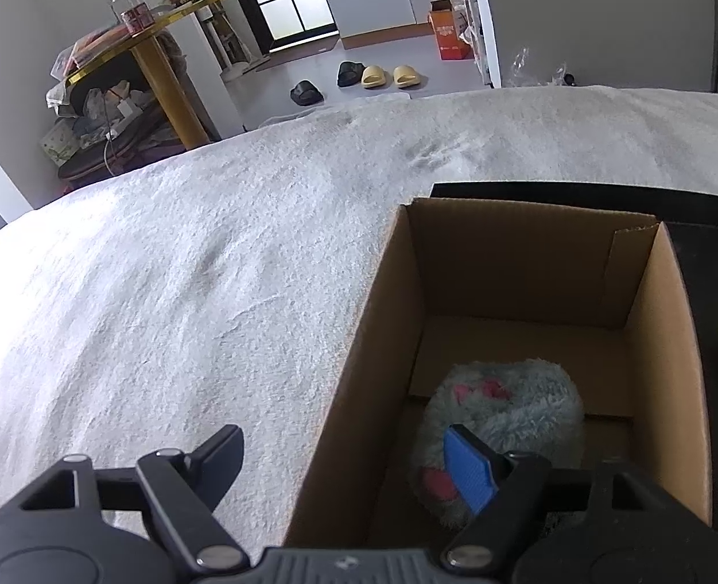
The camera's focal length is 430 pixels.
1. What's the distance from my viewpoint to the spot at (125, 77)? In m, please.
1.248
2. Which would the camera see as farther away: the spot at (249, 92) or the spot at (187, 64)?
spot at (249, 92)
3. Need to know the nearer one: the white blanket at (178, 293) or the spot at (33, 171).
white blanket at (178, 293)
